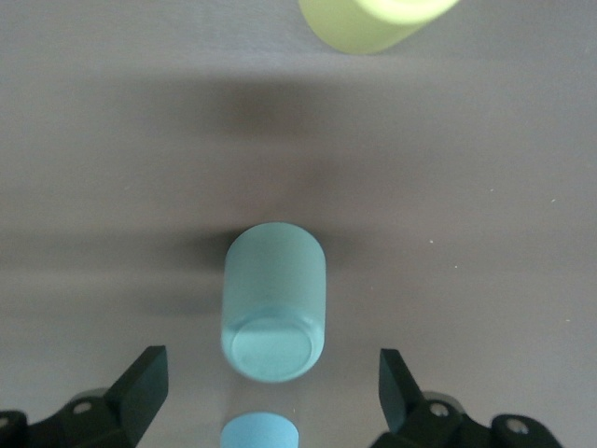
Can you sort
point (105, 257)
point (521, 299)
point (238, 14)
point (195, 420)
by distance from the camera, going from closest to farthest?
point (238, 14) < point (105, 257) < point (521, 299) < point (195, 420)

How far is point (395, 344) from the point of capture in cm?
30.6

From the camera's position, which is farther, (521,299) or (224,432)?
(224,432)

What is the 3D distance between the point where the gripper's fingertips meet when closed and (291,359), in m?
0.035

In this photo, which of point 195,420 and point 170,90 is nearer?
point 170,90

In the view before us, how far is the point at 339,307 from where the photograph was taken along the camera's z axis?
0.287 meters

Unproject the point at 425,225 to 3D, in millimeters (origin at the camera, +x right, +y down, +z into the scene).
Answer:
(90, 0, 260)

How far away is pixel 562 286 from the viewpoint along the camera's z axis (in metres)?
0.290

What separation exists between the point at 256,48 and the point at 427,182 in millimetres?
140

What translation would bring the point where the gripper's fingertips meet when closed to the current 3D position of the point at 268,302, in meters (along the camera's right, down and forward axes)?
(-0.006, -0.019, 0.025)

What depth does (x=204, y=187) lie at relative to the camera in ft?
0.787

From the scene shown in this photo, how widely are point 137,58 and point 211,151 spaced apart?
0.066 metres

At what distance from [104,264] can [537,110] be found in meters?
0.313

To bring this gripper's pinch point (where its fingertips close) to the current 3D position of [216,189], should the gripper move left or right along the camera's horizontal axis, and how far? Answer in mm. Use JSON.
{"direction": "left", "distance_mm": 45}

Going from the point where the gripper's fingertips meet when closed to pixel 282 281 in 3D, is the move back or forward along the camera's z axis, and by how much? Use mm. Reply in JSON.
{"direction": "forward", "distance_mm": 40}

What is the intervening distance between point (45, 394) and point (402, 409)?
1.081 ft

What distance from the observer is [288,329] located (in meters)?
0.186

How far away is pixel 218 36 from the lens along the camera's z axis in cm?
20.4

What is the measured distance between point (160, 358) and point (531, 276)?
0.278 m

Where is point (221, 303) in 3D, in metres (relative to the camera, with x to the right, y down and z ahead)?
(-0.061, 0.061, 0.280)

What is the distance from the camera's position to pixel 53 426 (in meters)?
0.100

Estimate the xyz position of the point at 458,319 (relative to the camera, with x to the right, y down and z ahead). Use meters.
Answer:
(0.131, 0.078, 0.298)

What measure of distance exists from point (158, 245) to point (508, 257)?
26.2cm

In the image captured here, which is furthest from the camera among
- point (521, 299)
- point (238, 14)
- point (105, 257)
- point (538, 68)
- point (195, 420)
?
point (195, 420)

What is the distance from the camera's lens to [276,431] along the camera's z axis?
1.075ft

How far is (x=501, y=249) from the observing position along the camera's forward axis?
27.2 cm

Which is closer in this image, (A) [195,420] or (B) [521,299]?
(B) [521,299]
